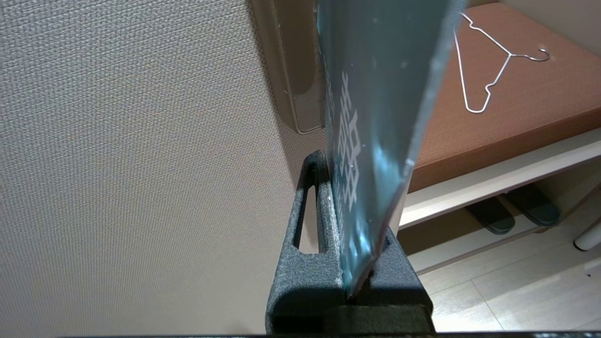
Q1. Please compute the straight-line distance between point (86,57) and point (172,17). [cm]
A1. 3.8 cm.

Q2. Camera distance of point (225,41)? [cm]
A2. 13.2 cm.

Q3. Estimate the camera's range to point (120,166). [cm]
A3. 16.3 cm.

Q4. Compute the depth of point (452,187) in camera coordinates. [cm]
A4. 61.4 cm.

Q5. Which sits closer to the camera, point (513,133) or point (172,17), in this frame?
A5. Point (172,17).

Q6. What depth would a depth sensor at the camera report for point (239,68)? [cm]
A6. 14.3 cm.

